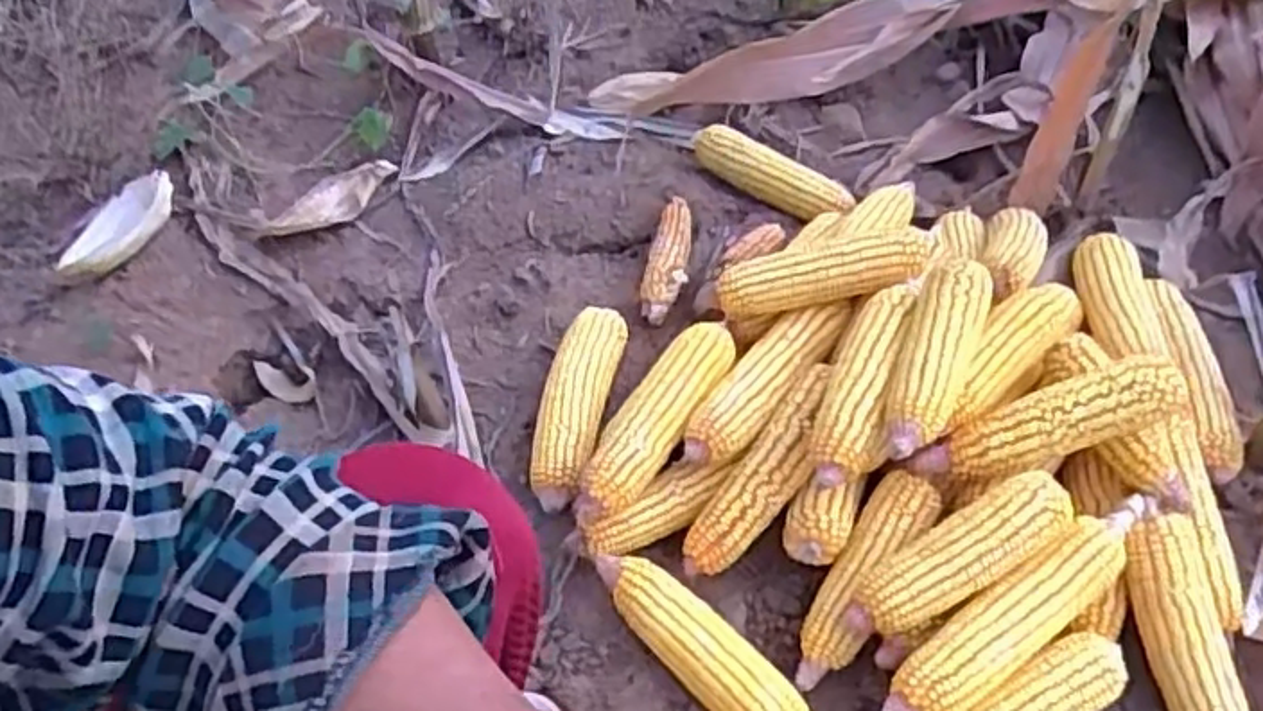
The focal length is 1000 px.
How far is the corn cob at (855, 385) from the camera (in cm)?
78.9
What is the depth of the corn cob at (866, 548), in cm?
76.3
